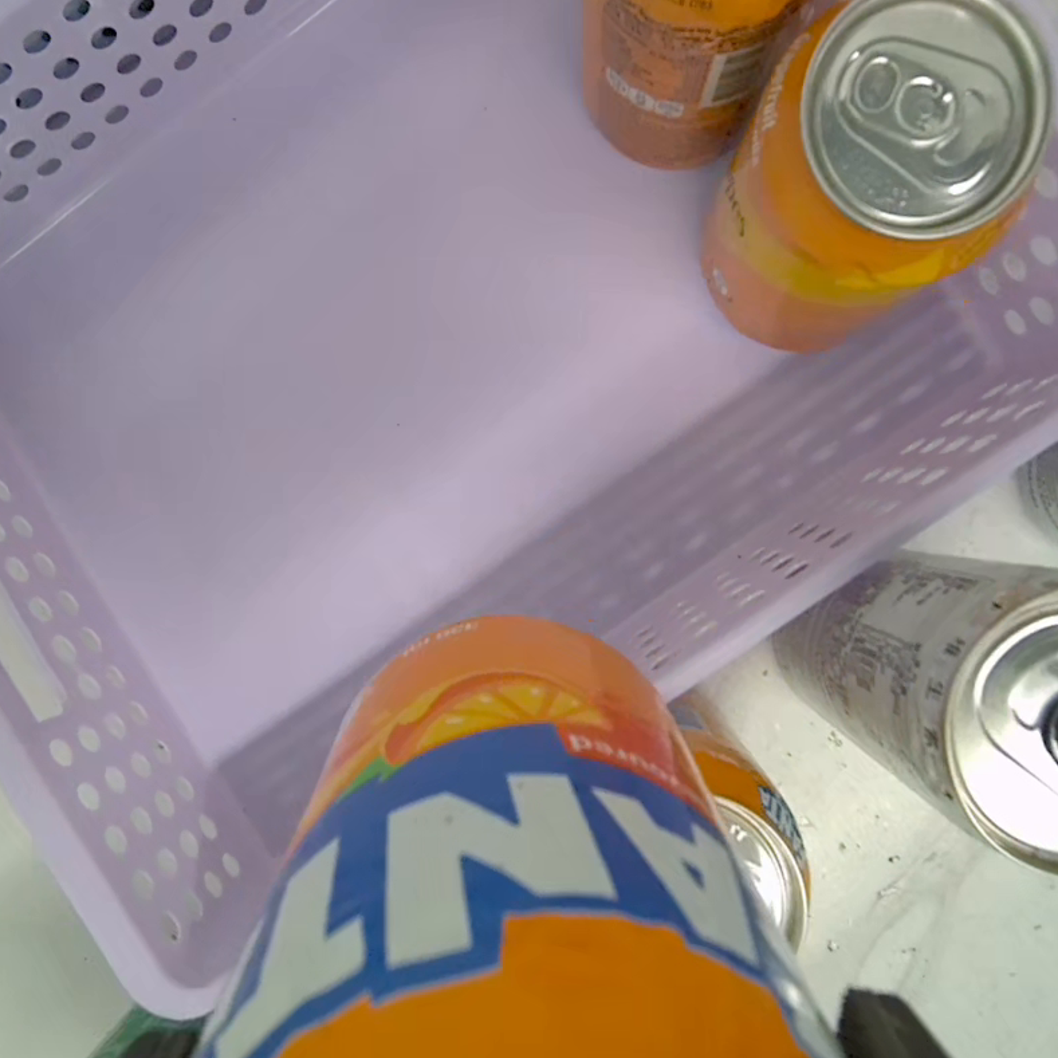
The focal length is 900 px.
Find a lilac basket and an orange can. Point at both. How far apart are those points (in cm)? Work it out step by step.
Lilac basket: at (243, 354), depth ≈ 32.4 cm
Orange can: at (887, 164), depth ≈ 19.8 cm
Gap across the image ≈ 17.0 cm
Depth gap = 32.4 - 19.8 = 12.6 cm
Straight-line distance = √(gap across the image² + depth gap²) = √(17.0² + 12.6²) = 21.2 cm
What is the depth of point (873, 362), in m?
0.304
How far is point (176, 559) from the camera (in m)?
0.333
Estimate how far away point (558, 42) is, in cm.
30.5
